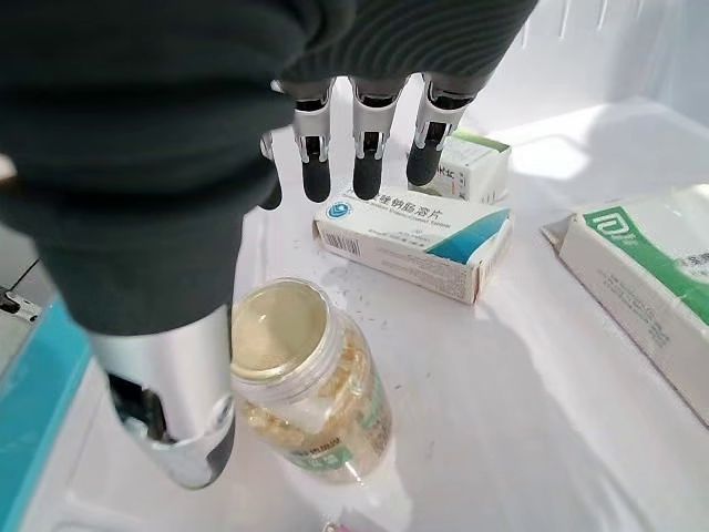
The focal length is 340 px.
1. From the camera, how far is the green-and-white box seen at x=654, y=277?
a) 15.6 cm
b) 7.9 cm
a
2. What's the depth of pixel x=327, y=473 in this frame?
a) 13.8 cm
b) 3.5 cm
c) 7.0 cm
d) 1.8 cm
a
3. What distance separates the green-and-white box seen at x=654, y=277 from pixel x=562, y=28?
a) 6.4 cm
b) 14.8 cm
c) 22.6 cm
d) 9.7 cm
c
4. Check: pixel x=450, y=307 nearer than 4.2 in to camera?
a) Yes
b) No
b
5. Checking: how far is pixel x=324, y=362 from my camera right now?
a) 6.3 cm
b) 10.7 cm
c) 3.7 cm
b
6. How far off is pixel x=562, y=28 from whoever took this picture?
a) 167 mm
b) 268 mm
b
